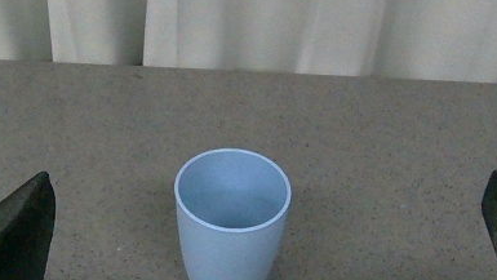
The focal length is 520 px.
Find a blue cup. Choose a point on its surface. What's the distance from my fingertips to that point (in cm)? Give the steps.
Where the fingertips would meet: pixel (260, 190), depth ~ 10.2 cm
Blue cup: pixel (231, 190), depth ~ 39.2 cm
Ahead = object depth - fingertip depth = 39.2 - 10.2 = 29.0 cm
Right of the fingertips ~ 0.4 cm
Down from the fingertips ~ 6.1 cm
Straight-line distance = sqrt(ahead**2 + right**2 + down**2) = sqrt(29.0**2 + 0.4**2 + 6.1**2) = 29.6 cm
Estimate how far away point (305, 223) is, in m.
0.454
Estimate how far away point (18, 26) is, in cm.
68.0
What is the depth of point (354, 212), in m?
0.468
